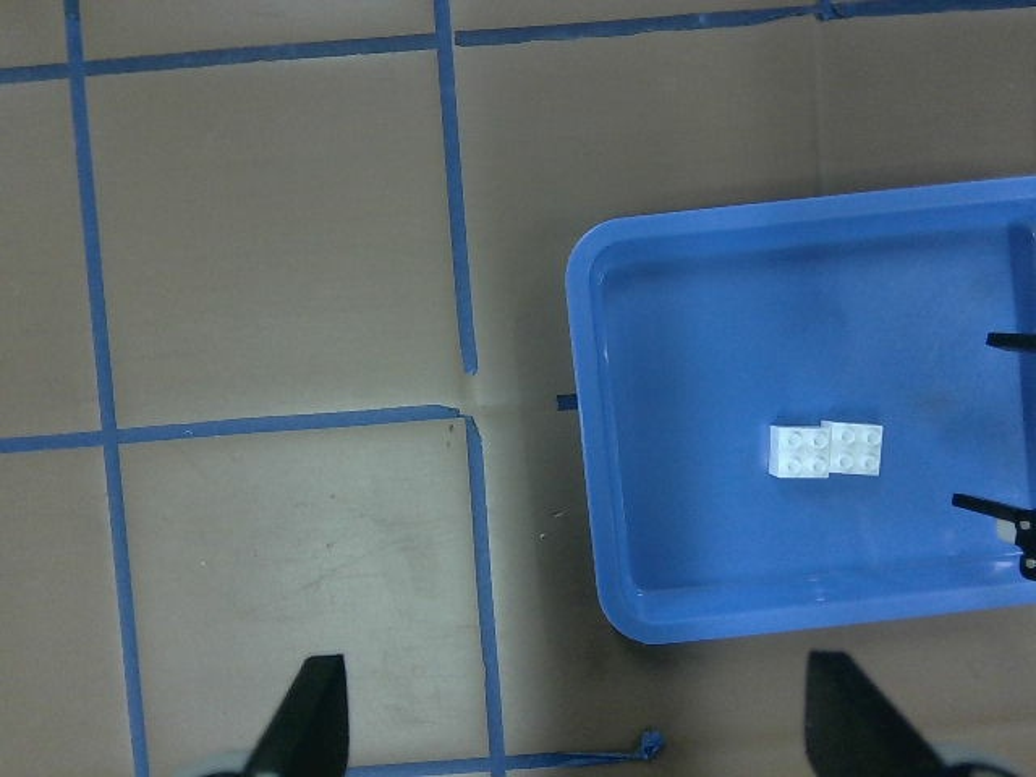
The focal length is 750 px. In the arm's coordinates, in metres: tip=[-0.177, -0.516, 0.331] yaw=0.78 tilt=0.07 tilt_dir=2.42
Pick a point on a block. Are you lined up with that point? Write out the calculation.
Block: at (800, 449)
Spot straight below the gripper: (544, 458)
Offset right in the picture ≈ 0.163 m
Offset up in the picture ≈ 0.008 m
Picture right, in the arm's axes = (cos(yaw), sin(yaw)) = (cos(0.78), sin(0.78)) = (0.711, 0.703)
Picture up, in the arm's axes = (-sin(yaw), cos(yaw)) = (-0.703, 0.711)
Move = offset right · picture right + offset up · picture up = 0.163 · (0.711, 0.703) + 0.008 · (-0.703, 0.711) = (0.110, 0.120) m
New position = tip + move = (-0.177, -0.516) + (0.110, 0.120) = (-0.067, -0.396) m
Distance to move = √(0.110² + 0.120²) = 0.163 m
Lined up (within 0.02 m)? 0.163 ≥ 0.02, so no
